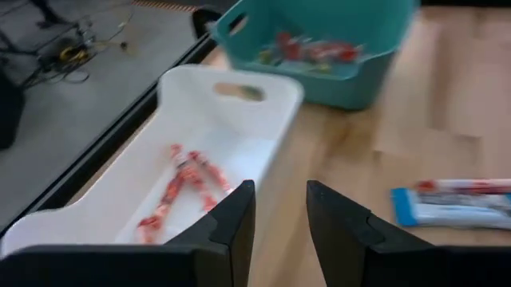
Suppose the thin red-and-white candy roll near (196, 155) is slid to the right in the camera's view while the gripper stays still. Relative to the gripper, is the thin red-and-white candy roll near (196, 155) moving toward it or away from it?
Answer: toward it
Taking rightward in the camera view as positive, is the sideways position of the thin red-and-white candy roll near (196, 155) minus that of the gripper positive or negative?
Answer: negative
